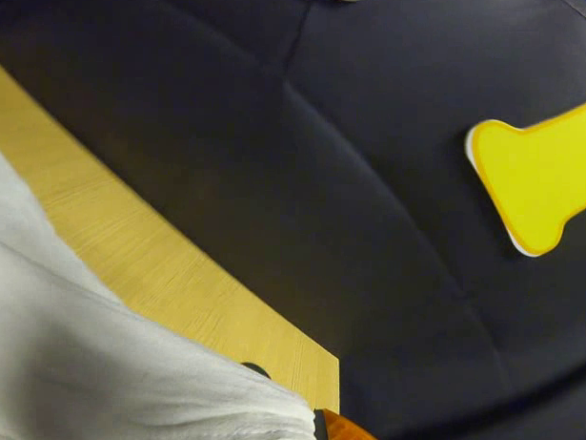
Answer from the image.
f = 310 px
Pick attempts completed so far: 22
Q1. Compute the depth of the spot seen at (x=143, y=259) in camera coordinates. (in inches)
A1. 11.7

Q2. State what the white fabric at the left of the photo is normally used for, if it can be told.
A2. It can't be told for certain, since only part of the fabric is in view, though cloth like this is often used for covering or wiping things.

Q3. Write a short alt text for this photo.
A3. White fabric and a wood-grain surface beside a creased black surface with a yellow shape on it.

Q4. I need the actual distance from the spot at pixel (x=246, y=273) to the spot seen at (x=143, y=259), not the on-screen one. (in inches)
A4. 5.2

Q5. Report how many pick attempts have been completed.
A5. 22 pick attempts have been completed so far.

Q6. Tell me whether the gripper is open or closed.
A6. I can't tell, because too little of the gripper is visible at the edge of the photo.

